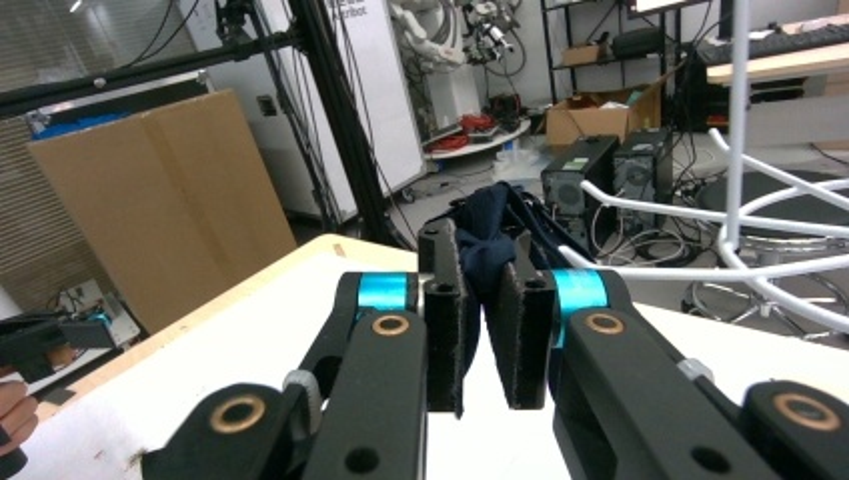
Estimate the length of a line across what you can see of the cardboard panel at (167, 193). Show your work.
Real size ≈ 73.1 cm
Endpoints: (88, 241), (253, 142)
Size in pixels = √((253 − 88)² + (241 − 142)²) = 192 px
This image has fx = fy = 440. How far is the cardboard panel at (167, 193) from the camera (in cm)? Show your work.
Distance from the camera = focal length × real size / size in pixels = 440 × 73.1 / 192 = 167.5 cm
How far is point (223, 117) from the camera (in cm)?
183.9
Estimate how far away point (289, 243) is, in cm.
213.5
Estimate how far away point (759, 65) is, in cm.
108.3
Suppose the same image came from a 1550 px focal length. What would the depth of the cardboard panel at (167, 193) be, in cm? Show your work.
Distance from the camera = focal length × real size / size in pixels = 1550 × 73.1 / 192 = 590.1 cm
